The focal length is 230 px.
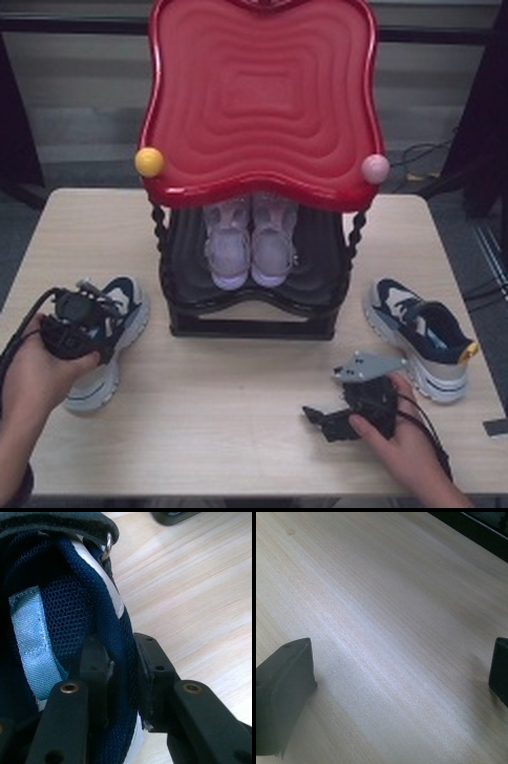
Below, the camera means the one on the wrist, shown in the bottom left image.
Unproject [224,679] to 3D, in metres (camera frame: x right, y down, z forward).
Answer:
(0.072, 0.031, 0.180)

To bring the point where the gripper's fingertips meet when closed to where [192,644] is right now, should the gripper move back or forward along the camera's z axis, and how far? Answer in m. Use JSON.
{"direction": "forward", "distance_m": 0.063}

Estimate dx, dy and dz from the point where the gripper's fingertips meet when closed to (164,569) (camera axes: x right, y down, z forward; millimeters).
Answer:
(33, -59, 62)

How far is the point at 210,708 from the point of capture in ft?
0.22

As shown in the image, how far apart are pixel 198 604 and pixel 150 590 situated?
3.8cm

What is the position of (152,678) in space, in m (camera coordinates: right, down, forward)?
(0.009, 0.014, 0.078)

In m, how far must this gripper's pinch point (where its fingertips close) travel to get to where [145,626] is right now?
0.06

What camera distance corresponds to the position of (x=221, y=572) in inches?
7.20

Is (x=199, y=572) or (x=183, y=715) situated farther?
(x=199, y=572)

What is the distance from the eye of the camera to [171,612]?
17.5 cm

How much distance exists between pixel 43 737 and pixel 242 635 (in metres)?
0.17

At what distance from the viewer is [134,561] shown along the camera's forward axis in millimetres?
172

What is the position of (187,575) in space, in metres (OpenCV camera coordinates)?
(0.045, -0.047, 0.178)

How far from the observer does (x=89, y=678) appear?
75 mm

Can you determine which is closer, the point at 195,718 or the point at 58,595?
the point at 195,718

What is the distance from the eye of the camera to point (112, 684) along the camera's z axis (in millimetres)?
87

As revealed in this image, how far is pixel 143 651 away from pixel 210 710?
35mm

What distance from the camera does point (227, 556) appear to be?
7.25 inches

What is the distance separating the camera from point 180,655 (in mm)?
175

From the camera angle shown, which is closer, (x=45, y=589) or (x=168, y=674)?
(x=168, y=674)

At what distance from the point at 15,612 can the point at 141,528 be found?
11.5cm

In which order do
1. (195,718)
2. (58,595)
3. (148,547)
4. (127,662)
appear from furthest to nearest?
(148,547), (58,595), (127,662), (195,718)

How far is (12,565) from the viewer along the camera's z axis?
111 mm

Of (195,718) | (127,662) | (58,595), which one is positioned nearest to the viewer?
(195,718)

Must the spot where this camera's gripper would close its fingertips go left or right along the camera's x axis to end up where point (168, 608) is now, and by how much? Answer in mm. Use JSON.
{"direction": "right", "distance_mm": 36}

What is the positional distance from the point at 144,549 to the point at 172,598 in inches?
1.68

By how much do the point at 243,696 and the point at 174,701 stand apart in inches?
5.20
